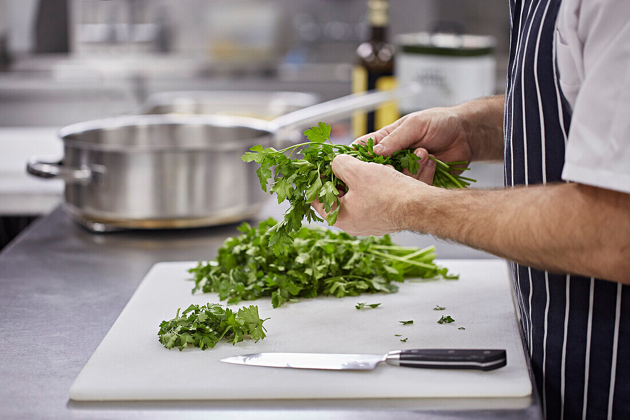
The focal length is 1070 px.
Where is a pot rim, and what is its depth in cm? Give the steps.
Location: (172, 121)
Edges: (57, 133), (276, 127)
Size in the image = sqrt((276 - 57)^2 + (133 - 127)^2) = 219 px
Physical size ≈ 29.7 cm
Depth = focal length * physical size / size in the image = 1070 * 29.7 / 219 = 145.1 cm
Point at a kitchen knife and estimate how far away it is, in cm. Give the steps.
Location: (377, 358)
Edges: (223, 361), (505, 358)
Size in the image = sqrt((505 - 223)^2 + (361 - 358)^2) = 282 px
Physical size ≈ 24.5 cm
Depth = focal length * physical size / size in the image = 1070 * 24.5 / 282 = 93.0 cm
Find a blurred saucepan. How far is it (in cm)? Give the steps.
Location: (177, 164)
Edges: (32, 173), (417, 91)
Size in the image = sqrt((417 - 32)^2 + (173 - 91)^2) = 394 px
Physical size ≈ 47.9 cm
Depth = focal length * physical size / size in the image = 1070 * 47.9 / 394 = 130.1 cm
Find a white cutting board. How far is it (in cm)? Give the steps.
Location: (312, 332)
Edges: (89, 361), (517, 329)
Size in the image = sqrt((517 - 89)^2 + (361 - 329)^2) = 429 px
Physical size ≈ 39.7 cm
Depth = focal length * physical size / size in the image = 1070 * 39.7 / 429 = 99.0 cm
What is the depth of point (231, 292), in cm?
109.1
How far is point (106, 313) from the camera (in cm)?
109.0
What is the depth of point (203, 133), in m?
1.476
